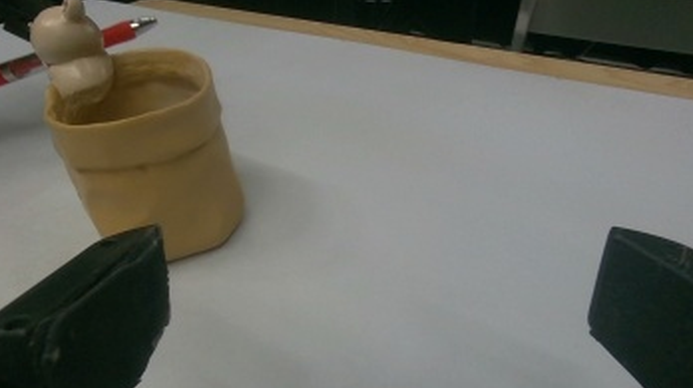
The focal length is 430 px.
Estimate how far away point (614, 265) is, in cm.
7.8
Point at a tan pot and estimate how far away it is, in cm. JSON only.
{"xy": [142, 146], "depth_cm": 16.0}
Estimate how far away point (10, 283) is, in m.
0.199
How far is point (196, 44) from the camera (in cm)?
43.5
